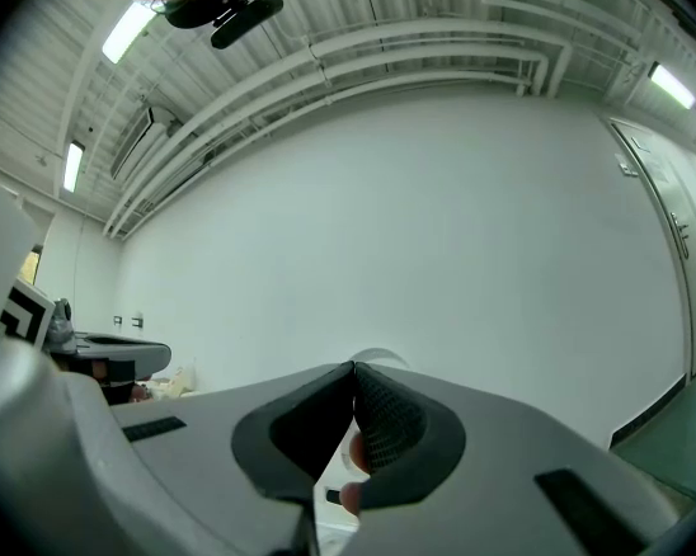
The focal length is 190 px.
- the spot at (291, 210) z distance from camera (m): 1.048
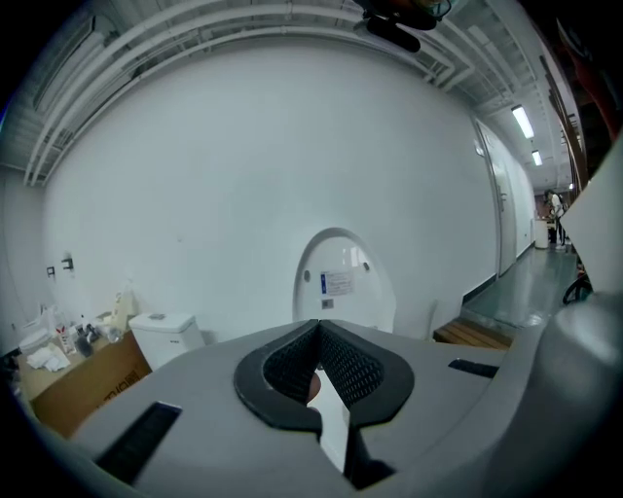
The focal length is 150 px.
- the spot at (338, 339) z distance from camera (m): 0.084
